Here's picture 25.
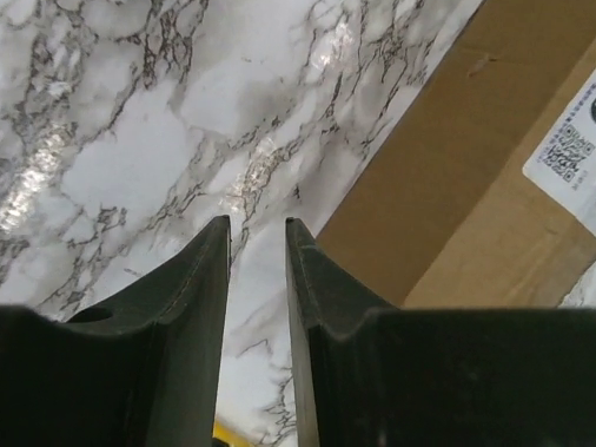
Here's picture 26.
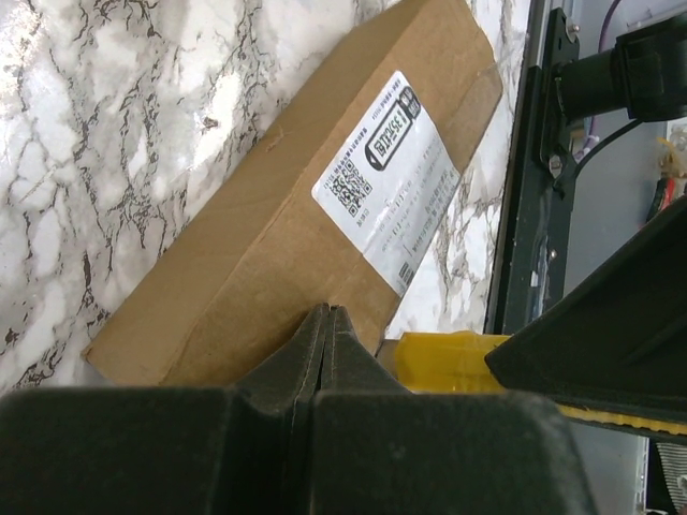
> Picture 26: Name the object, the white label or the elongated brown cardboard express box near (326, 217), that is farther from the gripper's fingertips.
The white label
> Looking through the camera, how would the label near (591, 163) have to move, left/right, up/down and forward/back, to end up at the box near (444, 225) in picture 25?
Left 2.1 inches; down 0.9 inches; forward 0.2 inches
